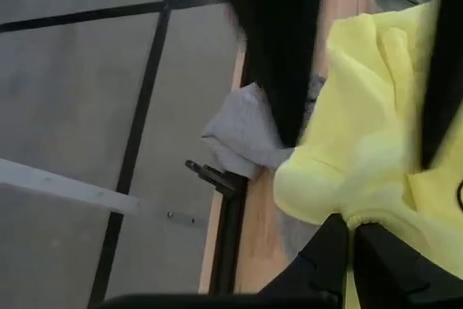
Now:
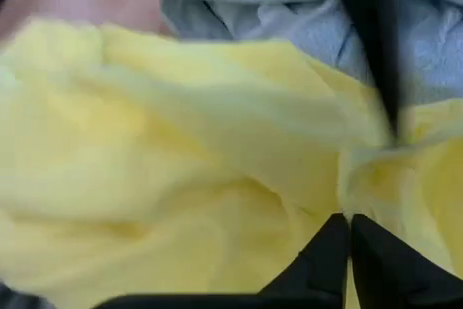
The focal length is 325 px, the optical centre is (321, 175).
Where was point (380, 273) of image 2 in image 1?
on the gripper
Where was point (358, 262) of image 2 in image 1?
on the gripper
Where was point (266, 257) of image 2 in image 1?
out of view
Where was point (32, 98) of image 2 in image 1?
[375, 45]
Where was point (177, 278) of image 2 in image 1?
out of view
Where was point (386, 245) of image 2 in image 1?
on the gripper
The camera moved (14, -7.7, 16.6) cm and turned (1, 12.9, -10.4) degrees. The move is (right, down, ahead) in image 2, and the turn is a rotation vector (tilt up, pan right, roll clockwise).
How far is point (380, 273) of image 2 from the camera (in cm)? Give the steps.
Same point in image 1: it moves with the camera, so can't triangulate
Depth ≈ 7.2 cm
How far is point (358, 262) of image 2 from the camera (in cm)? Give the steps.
Same point in image 1: it moves with the camera, so can't triangulate
Depth ≈ 9.0 cm
